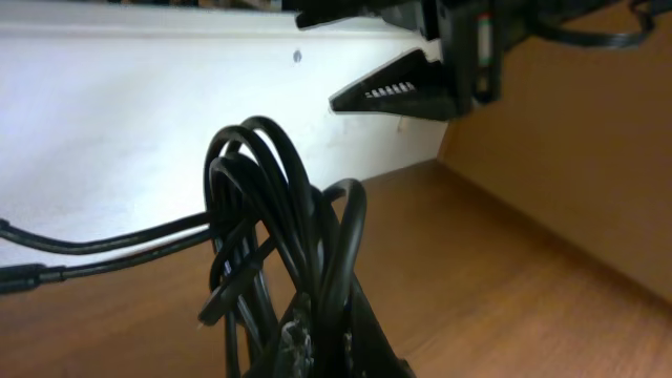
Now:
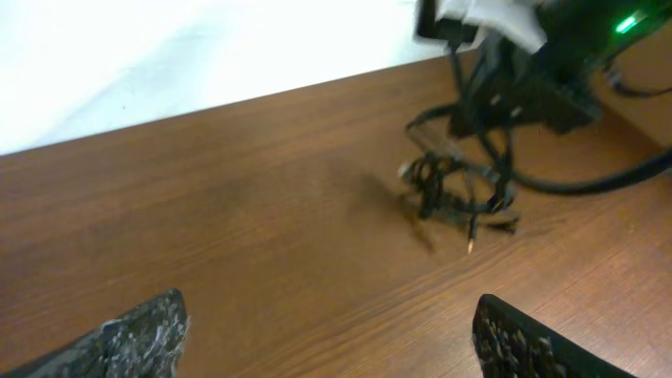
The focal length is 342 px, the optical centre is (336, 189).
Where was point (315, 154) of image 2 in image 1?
[275, 267]
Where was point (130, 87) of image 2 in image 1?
[118, 226]
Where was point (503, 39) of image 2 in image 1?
moved
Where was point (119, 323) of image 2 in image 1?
on the gripper
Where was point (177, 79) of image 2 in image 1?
[158, 215]
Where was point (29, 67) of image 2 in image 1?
[40, 218]
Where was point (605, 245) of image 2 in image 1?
[522, 316]
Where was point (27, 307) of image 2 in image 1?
out of view
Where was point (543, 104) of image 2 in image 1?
moved
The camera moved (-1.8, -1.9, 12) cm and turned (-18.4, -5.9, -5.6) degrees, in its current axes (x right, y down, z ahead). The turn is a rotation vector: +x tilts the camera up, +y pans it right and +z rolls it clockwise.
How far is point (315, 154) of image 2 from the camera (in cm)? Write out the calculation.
In image 1: (275, 267)
Lens distortion: small
Without the rotation = (275, 267) rotated by (18.4, 5.9, 5.6) degrees = (310, 151)
Disparity in x = 310 - 315 = -5 px, too small to triangulate
Depth by eye: about 53.2 cm
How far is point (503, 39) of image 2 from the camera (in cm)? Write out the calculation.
In image 1: it moved, so can't triangulate
Depth by eye: about 23.2 cm
